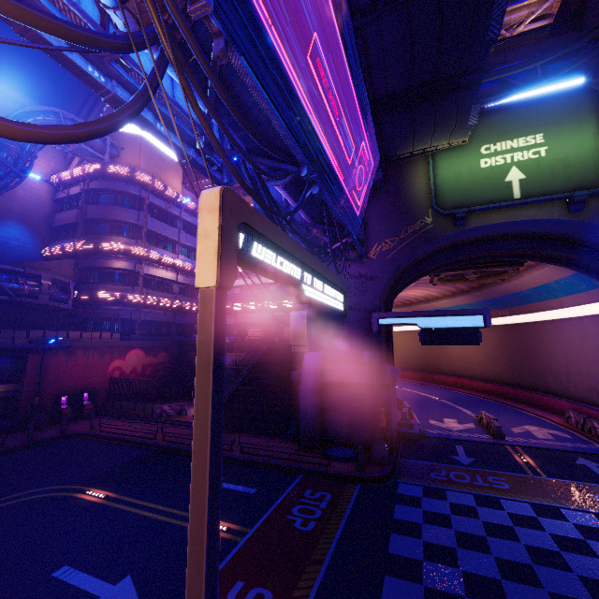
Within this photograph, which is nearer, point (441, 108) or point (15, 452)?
point (441, 108)

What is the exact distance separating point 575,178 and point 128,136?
122ft

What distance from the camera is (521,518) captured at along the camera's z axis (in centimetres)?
1012

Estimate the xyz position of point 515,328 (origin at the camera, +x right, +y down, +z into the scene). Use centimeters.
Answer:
(2174, 297, 3019)

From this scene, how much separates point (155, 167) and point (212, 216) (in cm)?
3663

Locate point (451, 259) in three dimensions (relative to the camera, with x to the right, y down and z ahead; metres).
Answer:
(9.64, -2.52, 18.98)

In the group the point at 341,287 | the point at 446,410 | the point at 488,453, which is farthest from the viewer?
the point at 446,410

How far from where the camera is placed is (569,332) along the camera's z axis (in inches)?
923

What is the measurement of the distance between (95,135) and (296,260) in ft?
9.93

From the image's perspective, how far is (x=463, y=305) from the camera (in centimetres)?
3625

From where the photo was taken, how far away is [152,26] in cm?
450

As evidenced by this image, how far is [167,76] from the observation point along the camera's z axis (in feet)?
24.6

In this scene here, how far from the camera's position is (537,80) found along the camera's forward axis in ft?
48.9

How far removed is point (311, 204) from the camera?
11430mm

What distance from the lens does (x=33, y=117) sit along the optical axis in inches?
935

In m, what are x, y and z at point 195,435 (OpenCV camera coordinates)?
(-0.90, 1.18, 2.59)

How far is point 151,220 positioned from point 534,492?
116ft

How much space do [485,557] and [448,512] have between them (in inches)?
87.7

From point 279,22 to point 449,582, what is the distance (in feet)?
43.6

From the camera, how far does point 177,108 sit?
6512 mm

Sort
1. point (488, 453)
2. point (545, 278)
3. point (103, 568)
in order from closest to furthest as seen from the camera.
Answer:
point (103, 568) → point (488, 453) → point (545, 278)

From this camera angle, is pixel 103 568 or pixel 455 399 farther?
pixel 455 399

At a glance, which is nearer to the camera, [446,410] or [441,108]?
[441,108]
